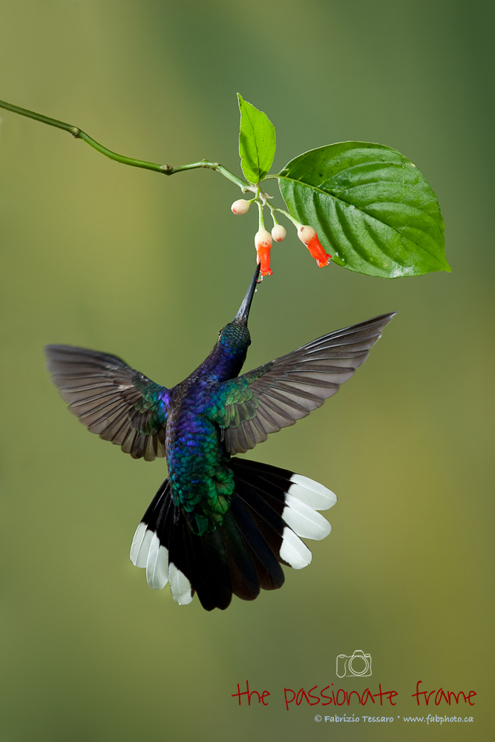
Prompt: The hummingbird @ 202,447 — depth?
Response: 32.4 cm

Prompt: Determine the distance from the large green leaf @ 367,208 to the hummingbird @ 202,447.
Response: 11.4 cm

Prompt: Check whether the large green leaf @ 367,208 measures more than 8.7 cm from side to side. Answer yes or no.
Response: no

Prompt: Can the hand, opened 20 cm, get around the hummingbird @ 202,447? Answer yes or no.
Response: yes

